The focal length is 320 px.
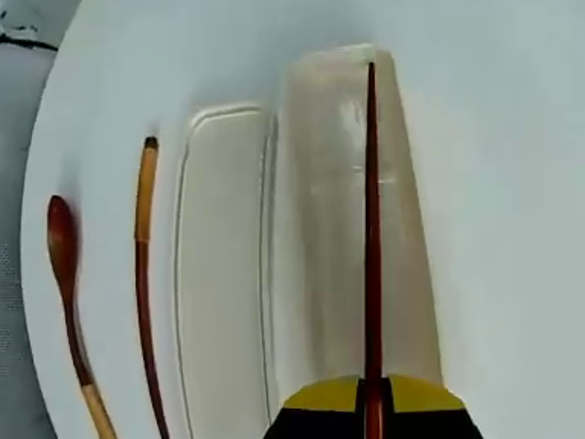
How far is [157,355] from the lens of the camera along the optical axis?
0.536 ft

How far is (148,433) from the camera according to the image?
158mm

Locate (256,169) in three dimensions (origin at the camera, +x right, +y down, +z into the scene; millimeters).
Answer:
(-19, -25, 165)

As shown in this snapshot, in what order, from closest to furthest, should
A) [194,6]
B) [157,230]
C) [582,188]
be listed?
1. [582,188]
2. [157,230]
3. [194,6]

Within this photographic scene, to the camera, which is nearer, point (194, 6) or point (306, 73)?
point (306, 73)

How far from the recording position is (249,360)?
0.487 feet

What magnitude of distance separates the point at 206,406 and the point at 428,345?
121 millimetres

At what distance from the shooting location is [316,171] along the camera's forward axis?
0.153 metres

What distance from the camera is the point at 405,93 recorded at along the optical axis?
154 millimetres

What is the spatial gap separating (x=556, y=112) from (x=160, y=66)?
263 millimetres

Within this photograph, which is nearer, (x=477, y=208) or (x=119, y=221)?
(x=477, y=208)

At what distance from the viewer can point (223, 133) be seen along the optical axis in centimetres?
17.6

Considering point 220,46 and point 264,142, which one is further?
point 220,46

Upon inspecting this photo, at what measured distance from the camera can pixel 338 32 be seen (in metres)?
0.173

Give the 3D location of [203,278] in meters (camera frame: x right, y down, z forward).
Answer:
(-0.047, 0.030, 0.162)

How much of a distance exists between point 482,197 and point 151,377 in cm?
20.6

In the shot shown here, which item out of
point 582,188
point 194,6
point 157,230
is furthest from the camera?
point 194,6

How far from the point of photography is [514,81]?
0.139 m

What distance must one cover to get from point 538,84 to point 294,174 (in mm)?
150

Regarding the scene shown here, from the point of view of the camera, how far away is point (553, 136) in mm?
128

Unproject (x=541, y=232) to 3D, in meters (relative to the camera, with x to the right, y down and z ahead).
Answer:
(0.119, 0.005, 0.122)

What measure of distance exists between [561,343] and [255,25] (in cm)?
26.4

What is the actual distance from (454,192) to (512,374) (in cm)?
9.5
